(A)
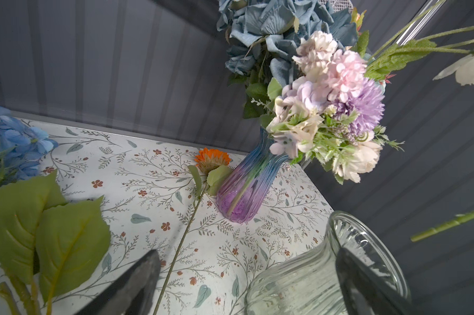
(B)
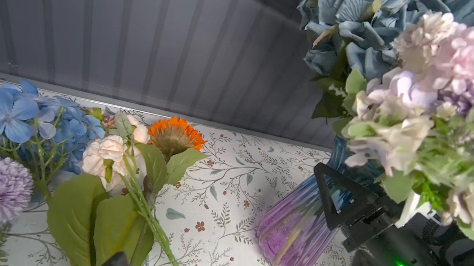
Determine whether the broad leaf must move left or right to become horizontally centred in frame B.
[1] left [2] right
[2] right

